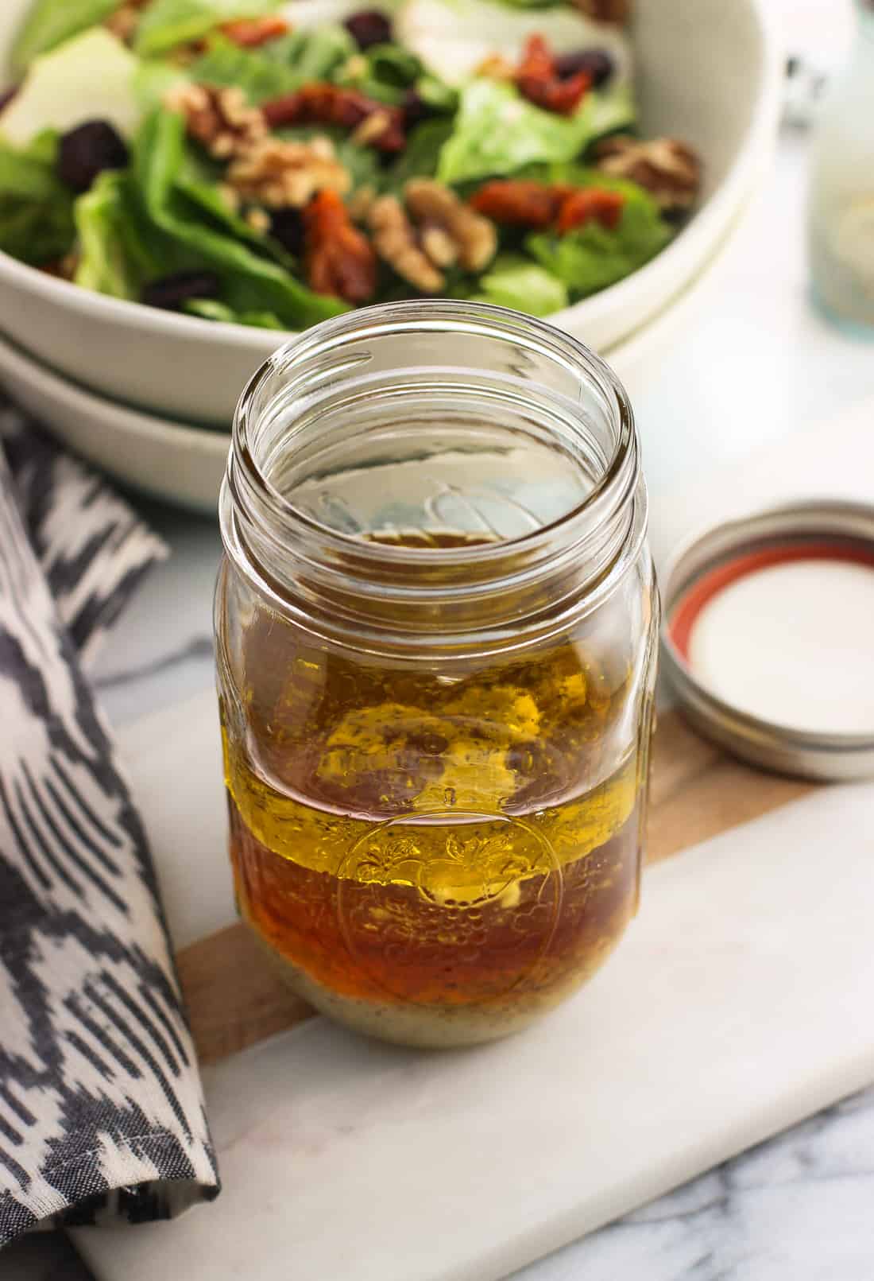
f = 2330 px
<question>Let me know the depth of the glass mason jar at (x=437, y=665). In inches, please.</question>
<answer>15.6 inches.</answer>
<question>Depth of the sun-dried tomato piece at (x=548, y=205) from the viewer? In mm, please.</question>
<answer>567 millimeters.</answer>
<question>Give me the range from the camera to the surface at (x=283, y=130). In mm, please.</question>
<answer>593 millimeters.</answer>
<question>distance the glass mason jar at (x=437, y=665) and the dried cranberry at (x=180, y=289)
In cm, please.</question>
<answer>17.2 centimeters.</answer>
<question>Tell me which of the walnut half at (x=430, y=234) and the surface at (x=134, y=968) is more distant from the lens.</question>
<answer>The walnut half at (x=430, y=234).</answer>
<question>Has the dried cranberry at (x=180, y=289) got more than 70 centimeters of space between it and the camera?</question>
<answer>No.</answer>
